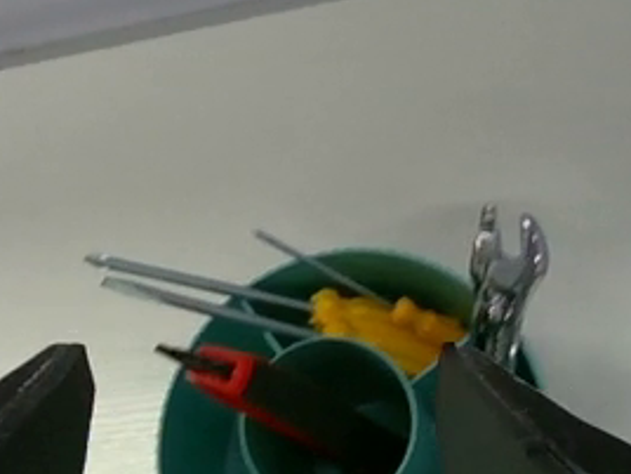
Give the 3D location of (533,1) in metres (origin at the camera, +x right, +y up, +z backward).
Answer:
(0.115, 0.126, -0.501)

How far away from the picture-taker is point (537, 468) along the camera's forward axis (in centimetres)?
9.4

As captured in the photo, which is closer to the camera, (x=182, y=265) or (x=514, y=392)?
(x=514, y=392)

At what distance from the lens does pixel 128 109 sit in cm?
54.5

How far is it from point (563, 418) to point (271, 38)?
1.482 feet

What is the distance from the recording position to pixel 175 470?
0.36 meters

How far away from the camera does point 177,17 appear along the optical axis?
0.57 m

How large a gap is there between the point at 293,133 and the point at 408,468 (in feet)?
0.80

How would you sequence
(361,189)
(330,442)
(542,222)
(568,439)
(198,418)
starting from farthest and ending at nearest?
(361,189) > (542,222) > (198,418) > (330,442) > (568,439)

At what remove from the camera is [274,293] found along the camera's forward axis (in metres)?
0.37

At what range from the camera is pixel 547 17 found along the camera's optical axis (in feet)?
1.62

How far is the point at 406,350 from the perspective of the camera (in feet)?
1.11

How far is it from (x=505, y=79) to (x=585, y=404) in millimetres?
173

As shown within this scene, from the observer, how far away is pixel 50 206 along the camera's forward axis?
0.53 metres

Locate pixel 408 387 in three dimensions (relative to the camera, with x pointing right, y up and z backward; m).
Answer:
(0.031, -0.050, -0.313)

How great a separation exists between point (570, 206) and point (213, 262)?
0.597 ft

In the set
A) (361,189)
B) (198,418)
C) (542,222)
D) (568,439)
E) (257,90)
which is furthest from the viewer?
(257,90)

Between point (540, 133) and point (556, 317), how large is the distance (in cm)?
9.6

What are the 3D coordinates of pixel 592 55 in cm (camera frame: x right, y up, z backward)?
(14.0, 9.2, -48.1)

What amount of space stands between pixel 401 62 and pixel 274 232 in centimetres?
11.6

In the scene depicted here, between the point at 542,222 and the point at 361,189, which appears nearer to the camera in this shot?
the point at 542,222

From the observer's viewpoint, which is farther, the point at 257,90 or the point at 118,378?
the point at 257,90

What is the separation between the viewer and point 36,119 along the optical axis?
56.0 cm
